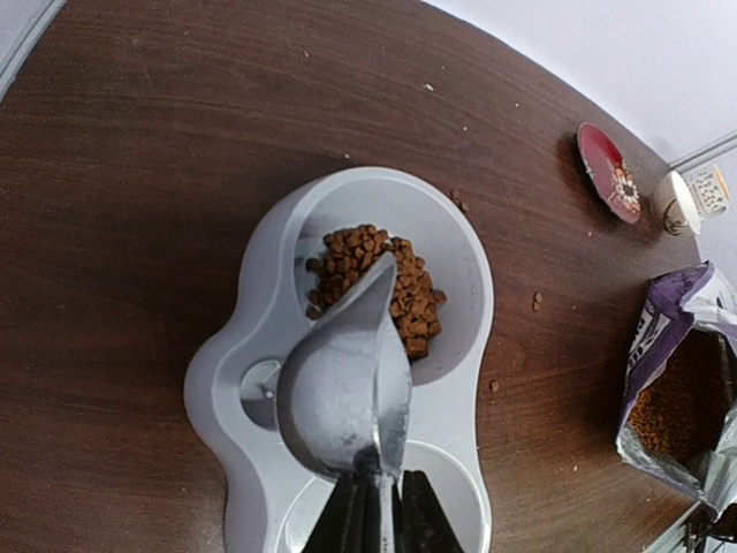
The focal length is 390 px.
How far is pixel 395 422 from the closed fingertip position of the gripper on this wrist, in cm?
1.9

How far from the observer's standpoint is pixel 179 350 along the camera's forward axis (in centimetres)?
19.7

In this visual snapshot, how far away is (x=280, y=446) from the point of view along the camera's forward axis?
16.2 cm

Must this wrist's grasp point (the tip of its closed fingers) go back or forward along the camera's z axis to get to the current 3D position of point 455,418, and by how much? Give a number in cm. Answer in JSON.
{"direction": "forward", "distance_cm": 11.3}

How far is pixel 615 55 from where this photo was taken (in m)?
0.48

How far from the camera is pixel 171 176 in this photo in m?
0.22

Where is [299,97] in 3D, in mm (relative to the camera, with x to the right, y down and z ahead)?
(-62, -151, 277)

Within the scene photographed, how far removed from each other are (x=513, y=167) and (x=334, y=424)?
35.7 cm

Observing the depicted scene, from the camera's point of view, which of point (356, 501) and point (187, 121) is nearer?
point (356, 501)

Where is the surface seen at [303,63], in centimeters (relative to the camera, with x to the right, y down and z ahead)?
(-6.4, -19.0, 28.8)

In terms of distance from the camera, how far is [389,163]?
0.30m

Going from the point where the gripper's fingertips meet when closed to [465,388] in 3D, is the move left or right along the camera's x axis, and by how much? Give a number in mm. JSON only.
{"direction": "right", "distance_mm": 49}

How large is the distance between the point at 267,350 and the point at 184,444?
0.269 feet

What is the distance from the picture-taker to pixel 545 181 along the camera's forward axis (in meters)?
0.40

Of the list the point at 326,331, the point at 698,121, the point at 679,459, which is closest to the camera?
the point at 326,331

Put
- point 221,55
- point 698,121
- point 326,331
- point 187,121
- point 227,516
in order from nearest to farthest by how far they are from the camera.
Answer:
point 326,331 → point 227,516 → point 187,121 → point 221,55 → point 698,121

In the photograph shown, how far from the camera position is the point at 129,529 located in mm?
155

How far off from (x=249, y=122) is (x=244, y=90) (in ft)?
0.10

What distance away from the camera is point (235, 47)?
262 millimetres

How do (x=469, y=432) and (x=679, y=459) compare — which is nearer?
(x=469, y=432)

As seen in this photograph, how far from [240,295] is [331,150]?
0.13 metres

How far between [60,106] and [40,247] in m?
0.11

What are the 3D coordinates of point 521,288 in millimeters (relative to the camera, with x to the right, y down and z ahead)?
(127, 0, 332)

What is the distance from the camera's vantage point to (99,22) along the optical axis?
0.21 m

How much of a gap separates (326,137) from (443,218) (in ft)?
0.37

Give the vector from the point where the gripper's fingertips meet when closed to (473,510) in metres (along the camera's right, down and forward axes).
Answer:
(0.056, 0.080, 0.107)

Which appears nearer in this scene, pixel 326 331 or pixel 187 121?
pixel 326 331
